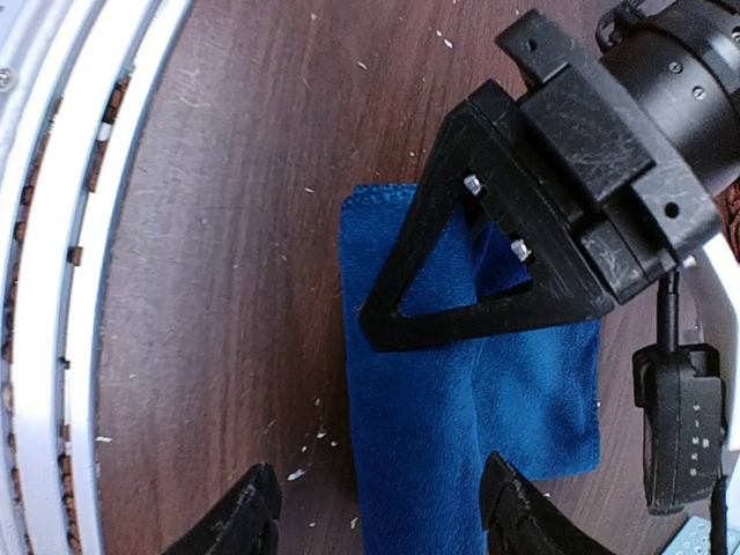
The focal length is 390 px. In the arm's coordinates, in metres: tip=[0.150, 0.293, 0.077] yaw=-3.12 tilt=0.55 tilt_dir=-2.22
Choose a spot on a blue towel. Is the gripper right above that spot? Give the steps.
Blue towel: pixel (433, 411)
Where the gripper would land: (322, 407)
Gap right in the image ≈ 0.028 m
Gap up in the image ≈ 0.009 m
Image right, in the arm's axes = (cos(yaw), sin(yaw)) = (cos(-3.12), sin(-3.12)) = (-1.000, -0.022)
Image up, in the arm's axes = (-sin(yaw), cos(yaw)) = (0.022, -1.000)
Move = gap right * image right + gap up * image up = 0.028 * (-1.000, -0.022) + 0.009 * (0.022, -1.000) = (-0.028, -0.010) m
Goal = tip + move = (0.150, 0.293) + (-0.028, -0.010) = (0.122, 0.283) m
Length of the move = sqrt((-0.028)^2 + (-0.010)^2) = 0.030 m
Lined up (within 0.02 m)? 0.030 >= 0.02, so no
